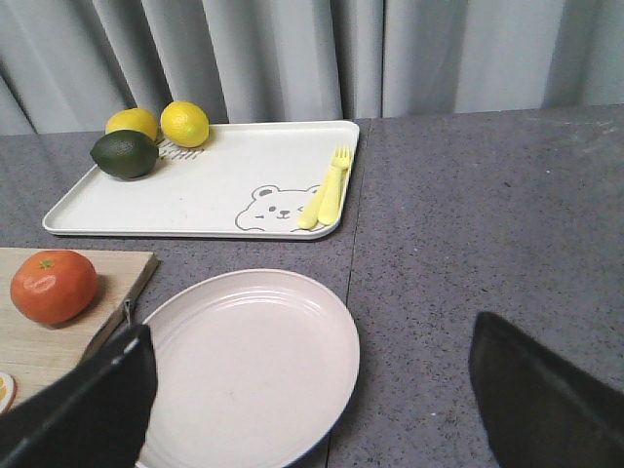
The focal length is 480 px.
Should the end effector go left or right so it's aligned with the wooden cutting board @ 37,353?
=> left
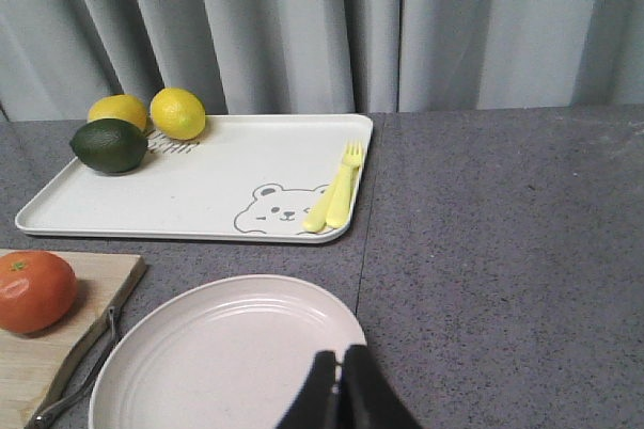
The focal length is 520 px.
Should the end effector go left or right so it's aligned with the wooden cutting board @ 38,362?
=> left
